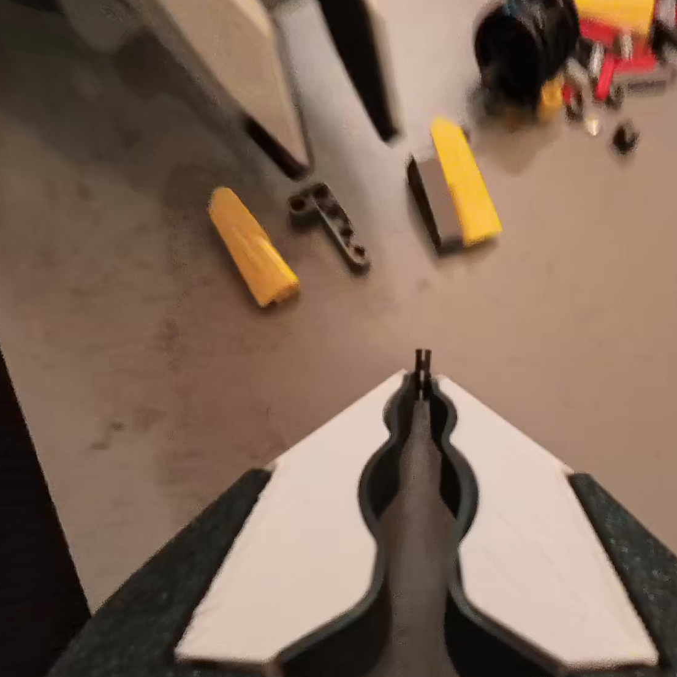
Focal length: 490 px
Q: Find the depth of the beam located at x=328, y=226. I need it in metres. No need to be exact.
A: ~0.18 meters
Q: How much is the distance from the beam located at x=328, y=226 to the spot at x=573, y=330? I need it in metres. No need to be exact.
A: ~0.09 meters
Q: need distance the spot at x=179, y=247 to the spot at x=66, y=147
I need it in metres. No need to be exact.
A: ~0.05 meters
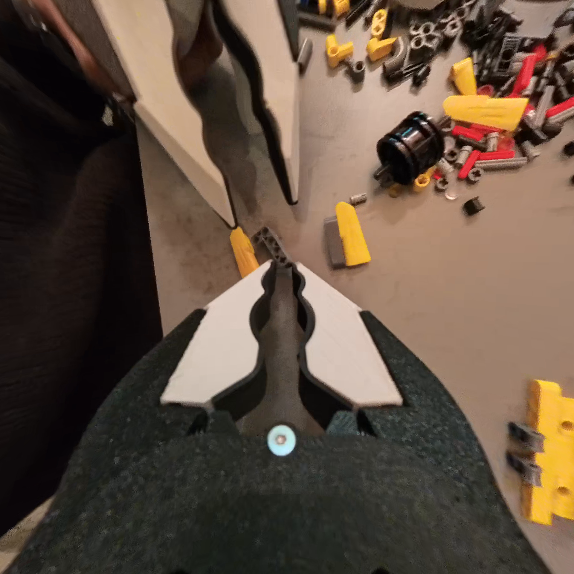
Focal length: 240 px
Q: Find the depth of the short grey holed beam located at x=272, y=248. I need it in metres. No need to be exact.
A: ~0.17 meters
Q: How much is the distance from the spot at x=139, y=292 to the short grey holed beam located at x=272, y=248? I need it in metres. No need to be exact.
A: ~0.12 meters
Q: need distance the spot at x=403, y=481 to the spot at x=412, y=43
I need it in metres. No need to be exact.
A: ~0.21 meters
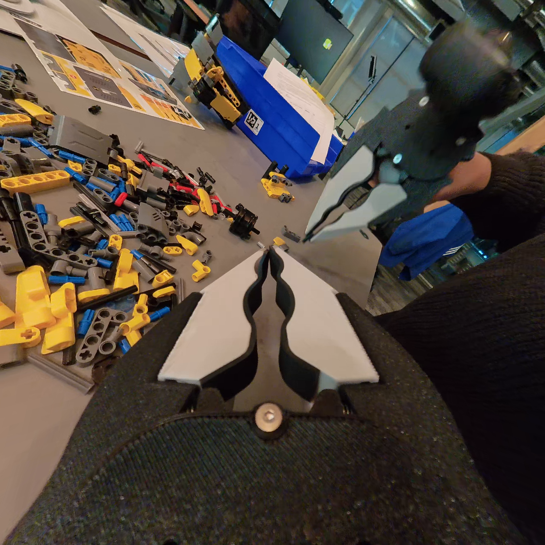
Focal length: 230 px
Q: Find the depth of the small yellow sub-assembly located at x=275, y=184. I need it in metres. No need to be exact.
A: ~0.40 meters
Q: How much is the distance from the small yellow sub-assembly located at x=275, y=184 to the grey table located at x=212, y=153? I need it in metres. No need to be exact.
A: ~0.11 meters
Q: need distance the black wheel hub located at x=243, y=221 to the blue bin located at x=274, y=127
I need it in metres. No need to be exact.
A: ~0.32 meters
